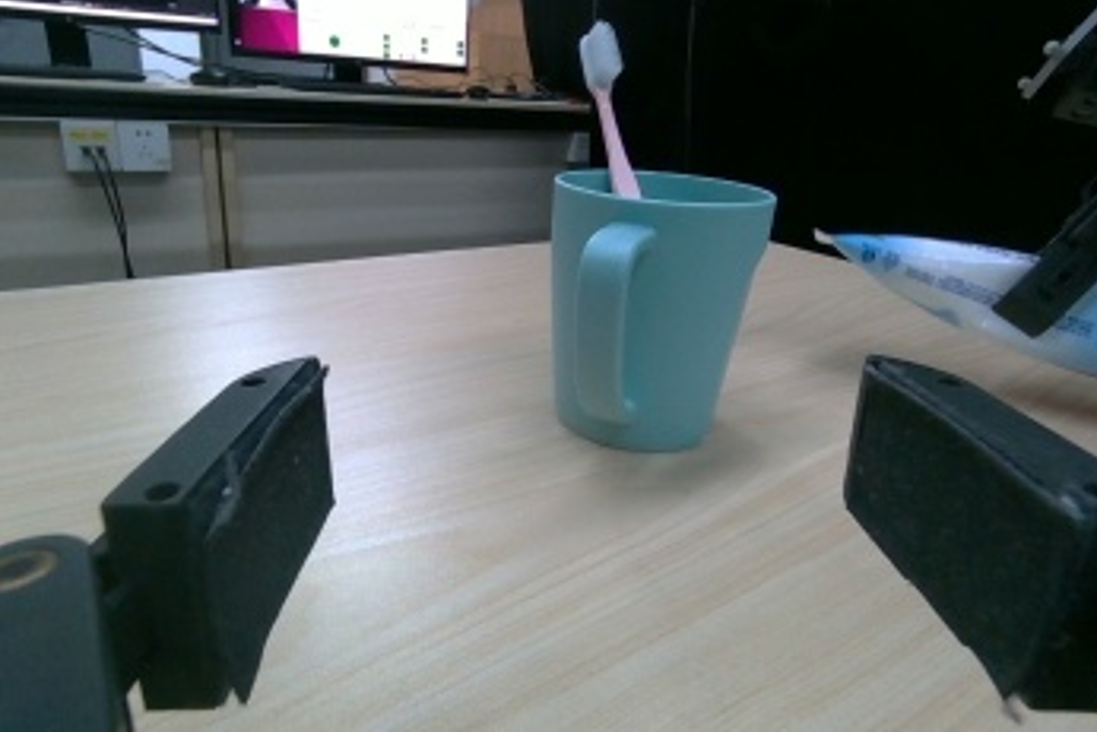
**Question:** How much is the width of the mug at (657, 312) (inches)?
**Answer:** roughly 2.8 in

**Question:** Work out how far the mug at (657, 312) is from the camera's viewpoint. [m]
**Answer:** roughly 0.246 m

